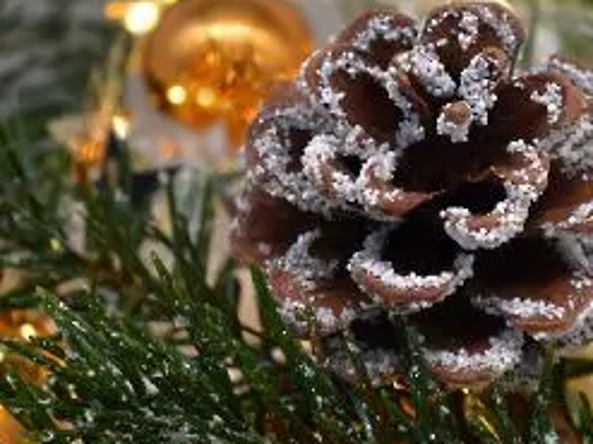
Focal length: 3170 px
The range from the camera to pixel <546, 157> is 12.8 inches.
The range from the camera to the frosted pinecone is 12.8 inches.
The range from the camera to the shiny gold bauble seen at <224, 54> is 19.6 inches.
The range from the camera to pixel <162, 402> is 12.3 inches.
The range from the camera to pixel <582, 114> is 13.0 inches.
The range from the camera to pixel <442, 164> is 13.0 inches.
